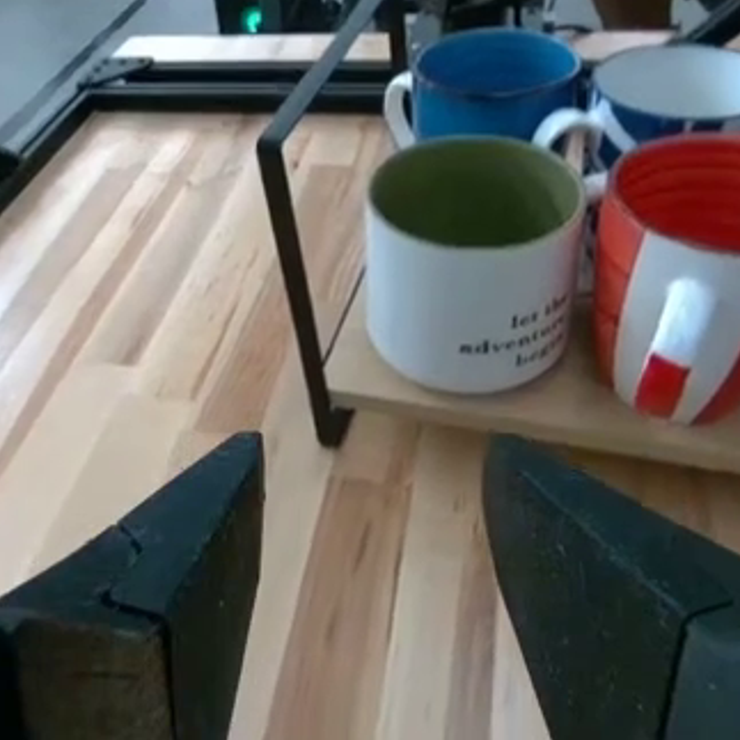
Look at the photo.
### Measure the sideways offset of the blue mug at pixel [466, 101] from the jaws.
Estimate: 2.5 inches to the right.

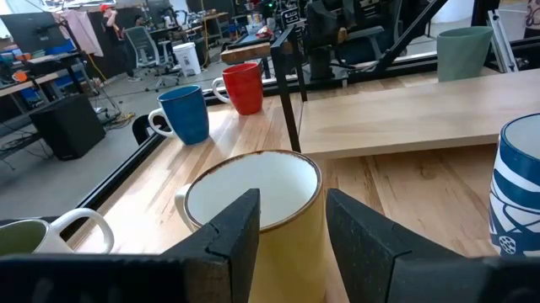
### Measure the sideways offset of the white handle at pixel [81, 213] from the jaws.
Estimate: 8.0 inches to the left.

